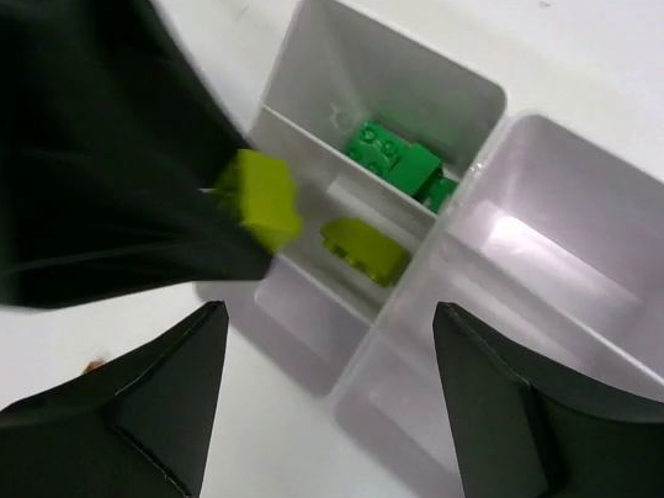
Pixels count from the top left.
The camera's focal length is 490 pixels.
Query: At what distance from the camera does pixel (319,238) appear?
A: 0.601 m
B: 0.308 m
Result: B
Query: Give the 3D distance separating pixel (511,427) and pixel (325,470).
A: 0.090 m
B: 0.143 m
C: 0.229 m
Result: C
Query: Say the depth of pixel (221,99).
A: 0.234 m
B: 0.355 m
Result: B
Query: Please give distance of pixel (221,99) from pixel (189,24).
A: 0.306 m
B: 0.152 m
C: 0.075 m
Result: C
